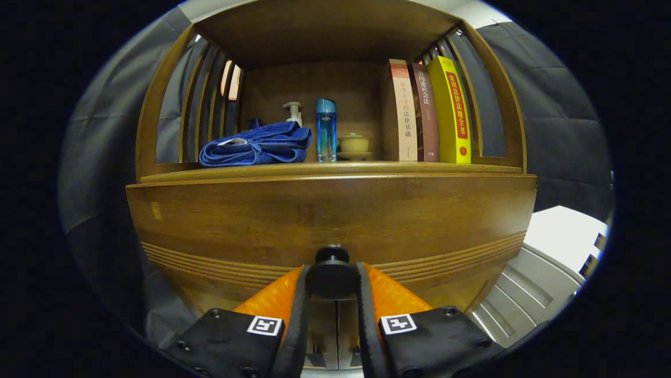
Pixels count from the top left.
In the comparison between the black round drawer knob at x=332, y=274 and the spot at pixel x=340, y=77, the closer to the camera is the black round drawer knob at x=332, y=274.
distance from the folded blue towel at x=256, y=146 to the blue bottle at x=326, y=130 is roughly 9.8 inches
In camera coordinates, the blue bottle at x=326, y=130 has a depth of 18.7 inches.
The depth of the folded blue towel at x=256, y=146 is 10.5 inches.
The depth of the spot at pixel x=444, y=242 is 7.1 inches.
